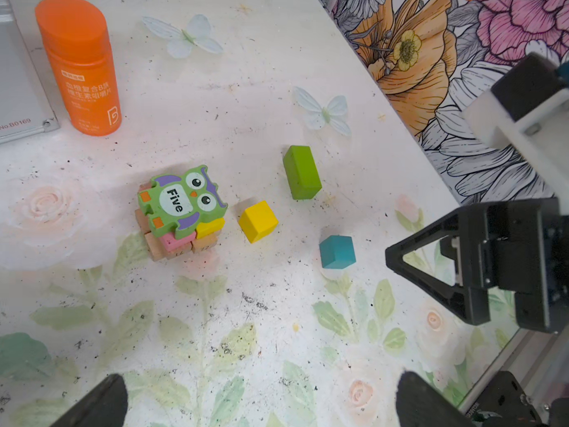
sideways move needed to align with the teal cube located at x=338, y=256, in millimeters? Use signs: + is right.
90
I'm teleoperating. How do I nudge the gripper in its own frame to get to the orange bottle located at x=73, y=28, in millimeters? Use signs: + is right and down and forward.
-150, -124, 209
What is the projected distance from the fingertips to the teal cube located at x=338, y=256 along the approach direction, in millimeters?
216
